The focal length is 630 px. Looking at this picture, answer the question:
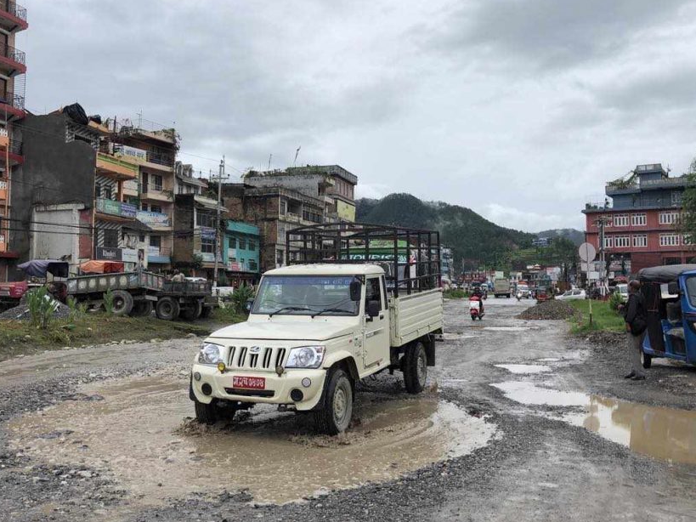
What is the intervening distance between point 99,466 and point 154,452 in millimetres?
637

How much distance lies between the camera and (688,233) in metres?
26.6

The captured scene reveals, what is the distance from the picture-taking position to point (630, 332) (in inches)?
436

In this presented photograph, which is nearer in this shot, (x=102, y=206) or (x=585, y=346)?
(x=585, y=346)

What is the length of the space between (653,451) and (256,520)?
4510 millimetres

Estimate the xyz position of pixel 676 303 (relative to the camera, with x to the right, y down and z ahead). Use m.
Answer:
(5.70, 0.73, 10.99)

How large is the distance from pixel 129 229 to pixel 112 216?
344 centimetres

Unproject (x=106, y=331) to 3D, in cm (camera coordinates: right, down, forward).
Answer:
(-804, 233, 2078)

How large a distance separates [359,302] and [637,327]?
567 cm

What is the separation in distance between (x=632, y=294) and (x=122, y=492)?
356 inches

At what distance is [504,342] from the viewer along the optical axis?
63.1 feet

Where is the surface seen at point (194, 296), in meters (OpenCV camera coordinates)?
(-6.51, 1.48, 26.41)

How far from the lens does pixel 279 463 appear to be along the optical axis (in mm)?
6108

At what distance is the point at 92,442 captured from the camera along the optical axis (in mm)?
6903

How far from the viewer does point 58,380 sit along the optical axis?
11.8 m

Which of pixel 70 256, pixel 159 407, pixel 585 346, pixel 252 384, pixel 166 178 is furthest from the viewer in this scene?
pixel 166 178

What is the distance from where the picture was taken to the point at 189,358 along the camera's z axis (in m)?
15.8

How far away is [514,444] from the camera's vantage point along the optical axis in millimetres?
6914

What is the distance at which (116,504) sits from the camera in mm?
4885

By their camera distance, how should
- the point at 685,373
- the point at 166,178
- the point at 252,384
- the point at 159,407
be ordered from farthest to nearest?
the point at 166,178, the point at 685,373, the point at 159,407, the point at 252,384

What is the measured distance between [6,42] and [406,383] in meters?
42.0

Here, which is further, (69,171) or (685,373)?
(69,171)

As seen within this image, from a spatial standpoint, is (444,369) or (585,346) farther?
(585,346)
